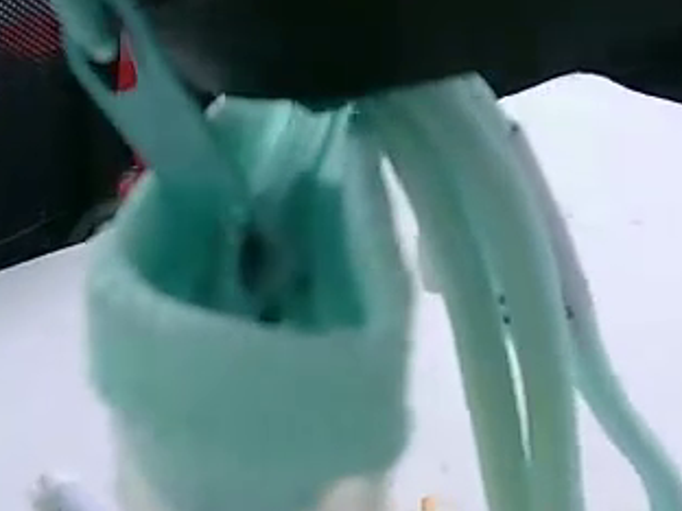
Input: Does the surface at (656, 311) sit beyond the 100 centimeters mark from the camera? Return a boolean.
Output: False
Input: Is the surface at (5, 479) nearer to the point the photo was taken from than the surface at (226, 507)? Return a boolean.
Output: False
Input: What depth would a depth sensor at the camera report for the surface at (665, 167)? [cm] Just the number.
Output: 67.4
